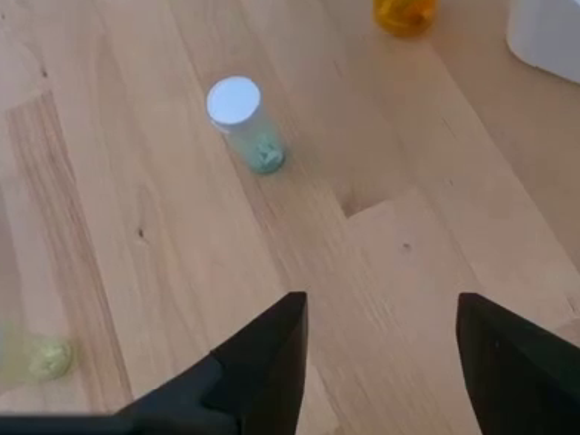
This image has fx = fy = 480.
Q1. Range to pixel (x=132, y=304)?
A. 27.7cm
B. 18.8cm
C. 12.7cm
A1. A

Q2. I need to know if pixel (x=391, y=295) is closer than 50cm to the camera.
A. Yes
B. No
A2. A

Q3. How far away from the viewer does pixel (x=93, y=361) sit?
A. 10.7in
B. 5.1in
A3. A

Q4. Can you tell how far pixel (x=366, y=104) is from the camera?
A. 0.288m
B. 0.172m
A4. A

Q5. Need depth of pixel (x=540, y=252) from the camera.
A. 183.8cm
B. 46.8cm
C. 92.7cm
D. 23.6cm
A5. D

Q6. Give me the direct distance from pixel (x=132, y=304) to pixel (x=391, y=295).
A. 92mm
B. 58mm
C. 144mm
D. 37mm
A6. C

